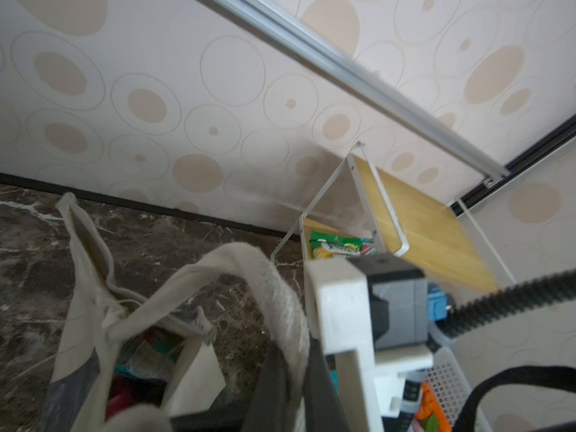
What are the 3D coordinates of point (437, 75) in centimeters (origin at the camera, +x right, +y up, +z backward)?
(28.1, 24.7, -44.5)

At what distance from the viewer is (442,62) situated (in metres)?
0.430

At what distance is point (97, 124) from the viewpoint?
427 millimetres

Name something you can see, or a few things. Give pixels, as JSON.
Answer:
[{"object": "white strap handle", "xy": [250, 262]}]

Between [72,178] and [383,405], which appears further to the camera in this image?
[72,178]

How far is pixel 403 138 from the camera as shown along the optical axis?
55.7cm

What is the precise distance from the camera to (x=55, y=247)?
16.33 inches

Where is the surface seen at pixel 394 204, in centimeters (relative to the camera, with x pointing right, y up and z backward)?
(16.2, 1.7, -36.4)

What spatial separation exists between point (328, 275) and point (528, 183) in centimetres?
85.2

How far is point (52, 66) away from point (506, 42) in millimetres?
735

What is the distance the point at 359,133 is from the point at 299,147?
0.442ft

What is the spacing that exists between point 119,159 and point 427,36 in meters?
0.596

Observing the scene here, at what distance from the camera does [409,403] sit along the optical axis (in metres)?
0.107

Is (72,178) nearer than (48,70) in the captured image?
No

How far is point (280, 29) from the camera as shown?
1.087 ft

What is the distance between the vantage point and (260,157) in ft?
1.768

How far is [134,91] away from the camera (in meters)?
0.397

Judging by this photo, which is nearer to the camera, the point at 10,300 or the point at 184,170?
the point at 10,300
